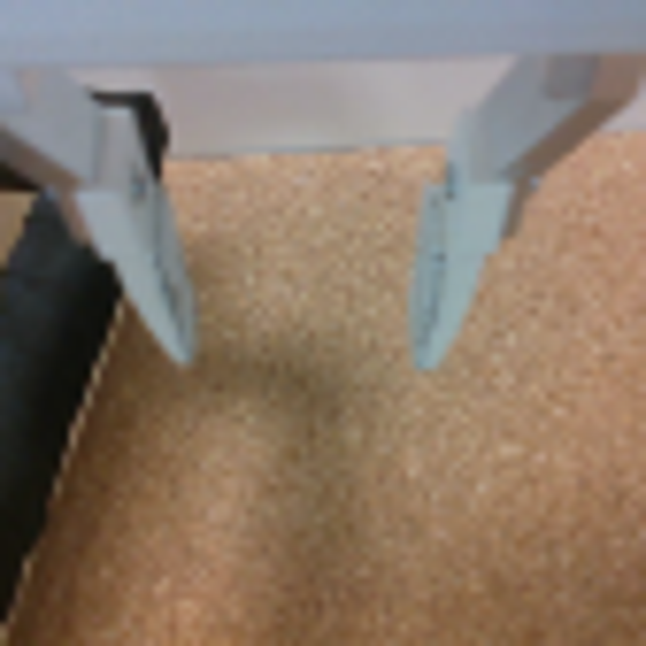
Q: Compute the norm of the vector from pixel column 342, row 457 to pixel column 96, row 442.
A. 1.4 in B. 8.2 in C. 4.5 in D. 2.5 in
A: C. 4.5 in
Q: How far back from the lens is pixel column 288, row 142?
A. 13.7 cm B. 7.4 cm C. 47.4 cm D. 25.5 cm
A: C. 47.4 cm
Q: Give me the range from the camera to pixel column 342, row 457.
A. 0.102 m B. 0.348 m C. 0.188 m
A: B. 0.348 m
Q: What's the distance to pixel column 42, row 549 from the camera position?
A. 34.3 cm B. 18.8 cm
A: A. 34.3 cm
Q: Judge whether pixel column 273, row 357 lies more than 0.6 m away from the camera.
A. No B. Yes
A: A. No
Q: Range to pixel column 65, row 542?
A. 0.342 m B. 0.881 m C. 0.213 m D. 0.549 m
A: A. 0.342 m
